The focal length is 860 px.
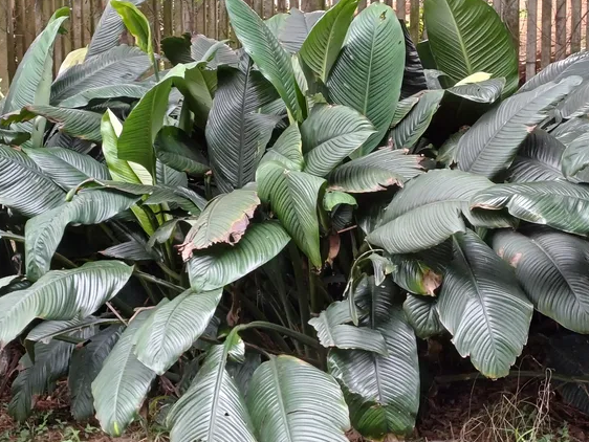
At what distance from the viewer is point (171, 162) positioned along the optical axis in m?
3.31

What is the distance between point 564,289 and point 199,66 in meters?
1.54

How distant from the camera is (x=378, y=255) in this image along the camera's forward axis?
2883mm

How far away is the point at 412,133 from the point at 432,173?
1.58 feet

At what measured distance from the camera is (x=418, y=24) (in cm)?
822

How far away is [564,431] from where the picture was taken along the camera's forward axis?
308 centimetres

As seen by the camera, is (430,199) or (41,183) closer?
(430,199)

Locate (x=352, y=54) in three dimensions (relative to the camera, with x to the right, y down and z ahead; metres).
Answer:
(0.23, -0.66, 3.45)

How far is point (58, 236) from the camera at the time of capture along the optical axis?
9.71 feet

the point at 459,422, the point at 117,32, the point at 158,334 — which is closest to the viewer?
the point at 158,334

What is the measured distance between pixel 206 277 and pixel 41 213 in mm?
835

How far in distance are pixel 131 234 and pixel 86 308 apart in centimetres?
68

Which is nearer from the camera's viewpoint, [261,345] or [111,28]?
[261,345]

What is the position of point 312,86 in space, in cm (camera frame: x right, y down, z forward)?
(7, -54, 347)

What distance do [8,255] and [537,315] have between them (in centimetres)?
219

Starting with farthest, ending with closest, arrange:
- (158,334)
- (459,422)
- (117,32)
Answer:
1. (117,32)
2. (459,422)
3. (158,334)

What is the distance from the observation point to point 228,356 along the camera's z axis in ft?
9.48

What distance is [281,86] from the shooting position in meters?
3.15

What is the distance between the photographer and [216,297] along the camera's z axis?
9.35 ft

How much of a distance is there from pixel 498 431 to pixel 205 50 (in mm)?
2061

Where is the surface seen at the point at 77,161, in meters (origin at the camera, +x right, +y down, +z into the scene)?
(-0.88, -0.24, 3.47)

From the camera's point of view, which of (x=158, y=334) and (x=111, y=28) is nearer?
(x=158, y=334)

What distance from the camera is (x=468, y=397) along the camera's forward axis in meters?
3.39
